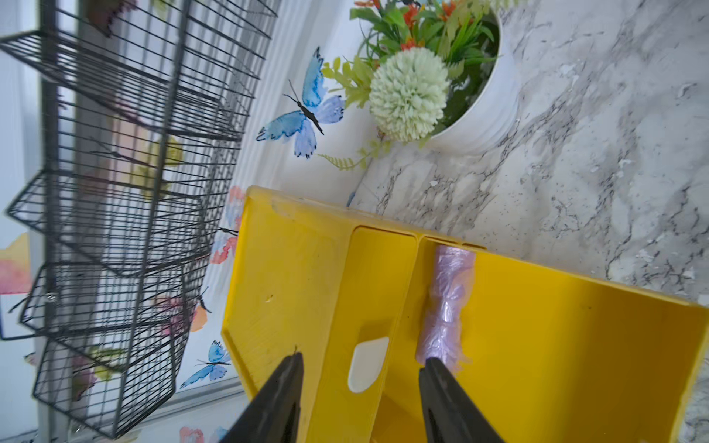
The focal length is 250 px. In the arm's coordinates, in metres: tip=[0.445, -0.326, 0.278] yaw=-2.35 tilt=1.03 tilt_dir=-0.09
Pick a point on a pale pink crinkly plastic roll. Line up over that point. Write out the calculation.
Pale pink crinkly plastic roll: at (454, 272)
Where the gripper would land: (511, 325)
Gap right in the picture ≈ -0.029 m
Gap up in the picture ≈ 0.043 m
Picture right, in the arm's axes = (cos(yaw), sin(yaw)) = (cos(-2.35), sin(-2.35)) = (-0.703, -0.711)
Picture up, in the arm's axes = (-sin(yaw), cos(yaw)) = (0.711, -0.703)
Move = gap right × picture right + gap up × picture up = -0.029 × (-0.703, -0.711) + 0.043 × (0.711, -0.703) = (0.051, -0.010) m
New position = tip + move = (0.445, -0.326) + (0.051, -0.010) = (0.496, -0.336) m
Length of the move = √(0.051² + (-0.010)²) = 0.052 m
Already lined up (within 0.02 m)? 0.052 ≥ 0.02, so no
